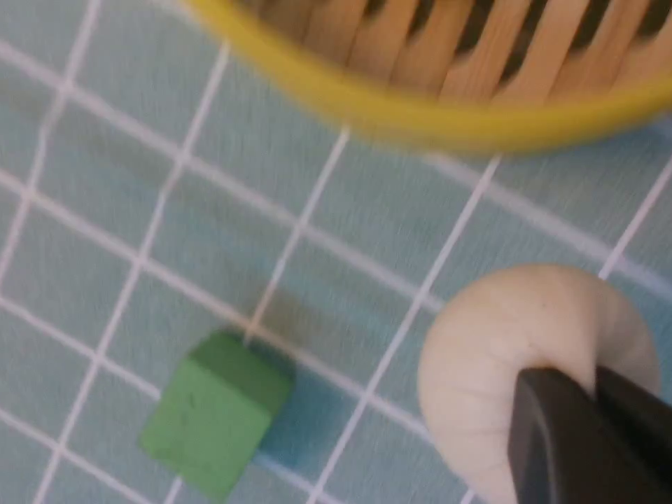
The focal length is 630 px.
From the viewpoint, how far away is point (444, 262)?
22.3 cm

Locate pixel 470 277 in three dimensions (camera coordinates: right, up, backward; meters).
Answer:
(0.047, -0.009, -0.223)

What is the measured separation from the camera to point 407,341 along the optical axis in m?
0.229

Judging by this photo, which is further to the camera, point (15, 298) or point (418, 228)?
point (15, 298)

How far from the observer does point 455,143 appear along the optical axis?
0.163 meters

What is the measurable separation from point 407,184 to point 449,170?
1.5 centimetres

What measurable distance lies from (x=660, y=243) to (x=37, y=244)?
8.88 inches

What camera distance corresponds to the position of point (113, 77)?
0.230 m

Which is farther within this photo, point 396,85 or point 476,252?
point 476,252

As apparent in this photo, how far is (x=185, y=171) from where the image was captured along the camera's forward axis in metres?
0.232

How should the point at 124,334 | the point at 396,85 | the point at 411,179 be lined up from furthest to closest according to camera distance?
the point at 124,334
the point at 411,179
the point at 396,85

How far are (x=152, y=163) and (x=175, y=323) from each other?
0.201ft

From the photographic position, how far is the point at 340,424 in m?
0.237

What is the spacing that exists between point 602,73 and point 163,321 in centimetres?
17.2

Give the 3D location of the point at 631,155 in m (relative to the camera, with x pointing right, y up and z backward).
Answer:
(0.096, 0.031, -0.211)

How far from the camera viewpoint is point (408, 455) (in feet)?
0.771

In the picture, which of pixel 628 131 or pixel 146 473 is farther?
pixel 146 473

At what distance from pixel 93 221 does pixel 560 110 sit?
0.563ft

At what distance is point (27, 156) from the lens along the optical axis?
9.48 inches

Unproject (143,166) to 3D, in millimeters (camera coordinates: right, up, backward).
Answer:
(-71, 32, -234)

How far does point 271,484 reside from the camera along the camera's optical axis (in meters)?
0.245

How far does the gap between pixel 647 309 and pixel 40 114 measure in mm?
227

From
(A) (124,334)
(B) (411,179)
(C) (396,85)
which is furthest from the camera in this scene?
(A) (124,334)
